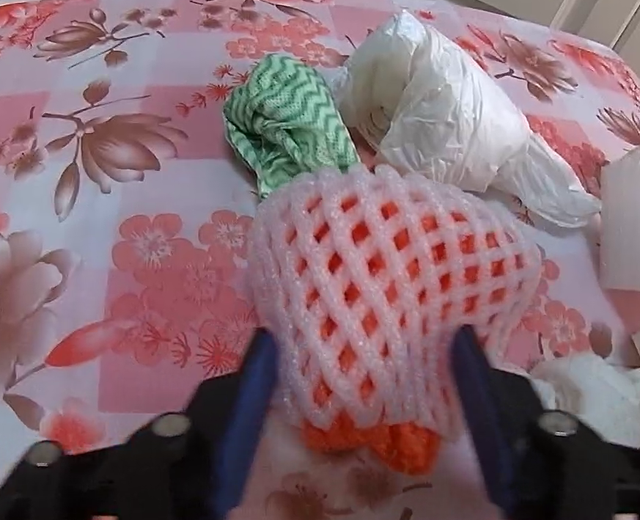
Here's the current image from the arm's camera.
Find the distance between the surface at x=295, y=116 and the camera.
16.8 cm, roughly.

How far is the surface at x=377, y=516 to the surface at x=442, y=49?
Just about 17.3 cm.

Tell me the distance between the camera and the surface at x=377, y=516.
The depth is 13.2 cm.

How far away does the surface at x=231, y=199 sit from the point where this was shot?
Looks like 19.0 cm.

